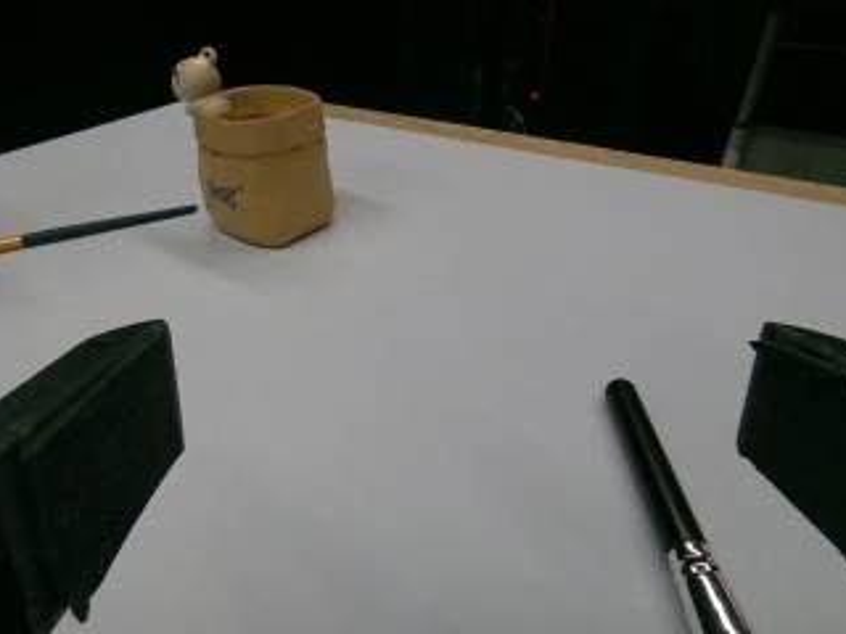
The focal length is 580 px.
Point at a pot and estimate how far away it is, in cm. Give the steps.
Position in the image: (263, 165)
Edges: (198, 160), (323, 126)
Size in the image = sqrt((323 - 198)^2 + (160 - 126)^2) = 130 px
Actual size ≈ 7.7 cm
Depth = focal length * actual size / size in the image = 580 * 7.7 / 130 = 34.4 cm
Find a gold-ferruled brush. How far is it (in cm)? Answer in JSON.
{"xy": [77, 233], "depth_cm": 37.1}
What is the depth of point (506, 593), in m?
0.16
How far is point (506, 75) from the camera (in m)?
1.96
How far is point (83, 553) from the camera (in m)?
0.07
